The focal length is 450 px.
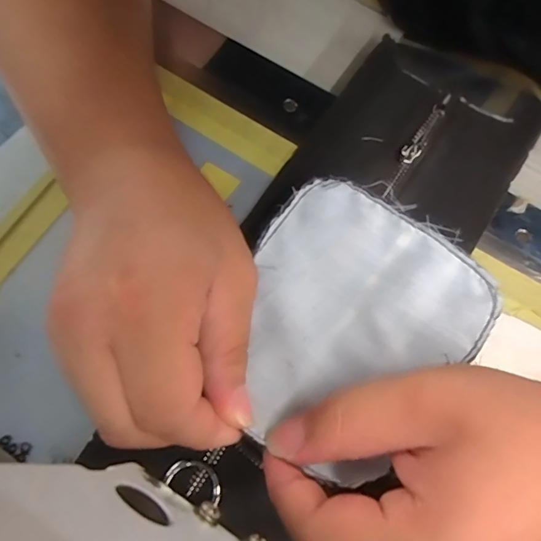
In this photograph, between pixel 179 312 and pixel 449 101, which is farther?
pixel 449 101

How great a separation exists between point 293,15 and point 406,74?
0.345 ft

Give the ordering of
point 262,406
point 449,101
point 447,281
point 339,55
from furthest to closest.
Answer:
1. point 339,55
2. point 449,101
3. point 447,281
4. point 262,406

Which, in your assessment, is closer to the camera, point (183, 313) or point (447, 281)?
point (183, 313)

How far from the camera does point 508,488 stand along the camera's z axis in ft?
0.46

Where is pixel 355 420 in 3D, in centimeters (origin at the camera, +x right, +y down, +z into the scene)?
(3.2, 5.7, 17.0)

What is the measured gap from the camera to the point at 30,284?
251 mm

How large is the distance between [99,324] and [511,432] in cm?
14.5

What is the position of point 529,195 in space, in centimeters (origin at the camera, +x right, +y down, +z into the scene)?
(17.0, -4.9, 29.3)

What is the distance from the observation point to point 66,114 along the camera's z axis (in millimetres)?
202

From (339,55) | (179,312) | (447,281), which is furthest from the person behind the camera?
(339,55)

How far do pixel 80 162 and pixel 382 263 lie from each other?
0.15 metres

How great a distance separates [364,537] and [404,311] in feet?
0.35

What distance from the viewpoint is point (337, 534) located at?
14.9 cm

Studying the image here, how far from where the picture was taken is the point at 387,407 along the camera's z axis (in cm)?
16.9

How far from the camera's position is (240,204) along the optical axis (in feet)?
0.86

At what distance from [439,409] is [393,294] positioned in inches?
2.94

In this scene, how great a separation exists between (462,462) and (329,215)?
134 millimetres

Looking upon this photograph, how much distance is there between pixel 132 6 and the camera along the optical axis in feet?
0.77

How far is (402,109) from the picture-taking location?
0.908 feet

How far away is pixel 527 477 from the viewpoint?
145 mm

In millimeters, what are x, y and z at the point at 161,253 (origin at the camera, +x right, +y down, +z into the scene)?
(-37, -6, 152)
